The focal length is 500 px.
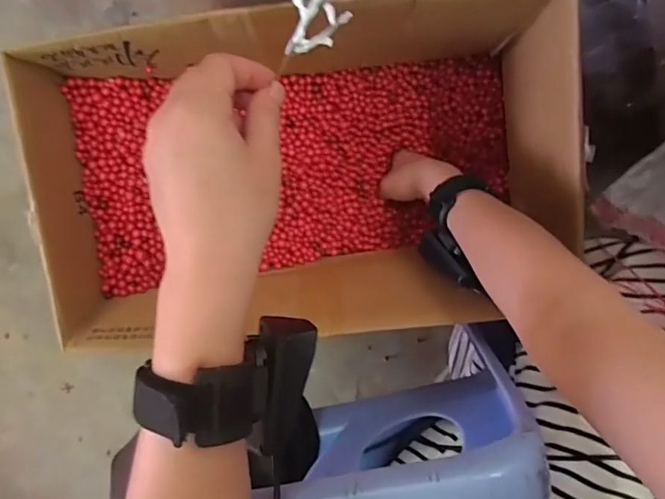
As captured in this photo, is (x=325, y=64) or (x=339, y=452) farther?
(x=325, y=64)

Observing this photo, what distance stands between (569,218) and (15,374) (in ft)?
3.150

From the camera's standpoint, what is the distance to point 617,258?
0.408 m

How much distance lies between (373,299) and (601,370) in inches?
8.41

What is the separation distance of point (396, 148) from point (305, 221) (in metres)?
0.133

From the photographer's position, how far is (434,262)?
465 millimetres

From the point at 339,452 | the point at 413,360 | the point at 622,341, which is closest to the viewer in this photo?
the point at 622,341

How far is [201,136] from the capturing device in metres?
0.215

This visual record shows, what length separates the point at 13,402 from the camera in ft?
3.050

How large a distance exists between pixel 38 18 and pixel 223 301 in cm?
81.5

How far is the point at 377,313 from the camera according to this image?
423mm

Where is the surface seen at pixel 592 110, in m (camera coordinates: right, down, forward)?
(0.400, -0.214, 0.778)

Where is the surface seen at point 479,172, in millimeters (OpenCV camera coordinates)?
(159, -83, 547)

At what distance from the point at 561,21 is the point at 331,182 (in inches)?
9.51

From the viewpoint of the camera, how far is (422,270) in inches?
18.74

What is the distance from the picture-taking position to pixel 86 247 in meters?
0.463

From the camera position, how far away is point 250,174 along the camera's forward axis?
0.228 meters

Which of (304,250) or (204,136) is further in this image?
(304,250)

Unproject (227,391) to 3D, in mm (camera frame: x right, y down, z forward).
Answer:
(-47, 64, 224)

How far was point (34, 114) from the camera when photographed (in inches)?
16.13

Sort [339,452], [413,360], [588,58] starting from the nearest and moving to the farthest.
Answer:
1. [339,452]
2. [588,58]
3. [413,360]

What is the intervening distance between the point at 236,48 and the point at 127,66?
10.5 centimetres
